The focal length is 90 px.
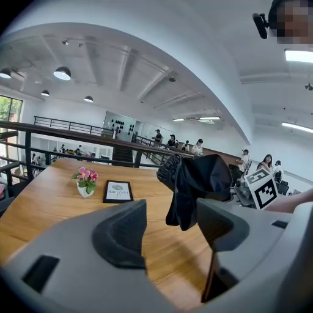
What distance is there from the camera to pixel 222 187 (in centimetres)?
12.4

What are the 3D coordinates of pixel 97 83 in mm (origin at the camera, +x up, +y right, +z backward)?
(3816, -3280, -3811)

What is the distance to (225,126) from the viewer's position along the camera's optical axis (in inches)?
147.27

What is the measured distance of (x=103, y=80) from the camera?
144.43 inches

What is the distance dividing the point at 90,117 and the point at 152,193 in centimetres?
628.8

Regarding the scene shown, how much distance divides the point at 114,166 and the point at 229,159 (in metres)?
4.649

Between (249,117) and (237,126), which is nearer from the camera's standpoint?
(237,126)

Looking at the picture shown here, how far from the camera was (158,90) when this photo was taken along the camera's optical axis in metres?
3.927

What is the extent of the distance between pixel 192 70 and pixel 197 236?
170.6cm

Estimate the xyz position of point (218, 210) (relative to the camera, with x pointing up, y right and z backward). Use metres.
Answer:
(-0.041, 0.045, -0.054)

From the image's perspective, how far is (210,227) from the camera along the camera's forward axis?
0.195 feet

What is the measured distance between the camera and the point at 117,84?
402.3 centimetres

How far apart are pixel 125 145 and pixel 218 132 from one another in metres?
4.781

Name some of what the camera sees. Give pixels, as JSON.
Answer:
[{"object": "umbrella", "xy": [194, 183]}]

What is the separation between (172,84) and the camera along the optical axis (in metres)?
3.143

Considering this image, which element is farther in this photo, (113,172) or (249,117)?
(249,117)

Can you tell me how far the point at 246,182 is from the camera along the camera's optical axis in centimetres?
16.2

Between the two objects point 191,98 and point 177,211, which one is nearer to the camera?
point 177,211
